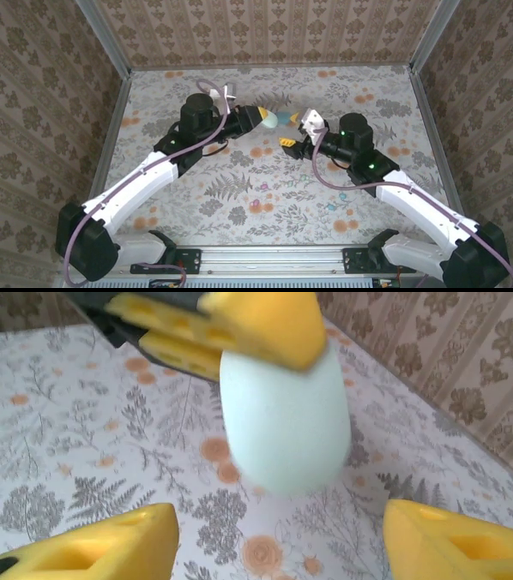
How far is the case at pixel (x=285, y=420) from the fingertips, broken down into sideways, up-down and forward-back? right by 0.1 cm / up by 2.0 cm / forward by 1.9 cm
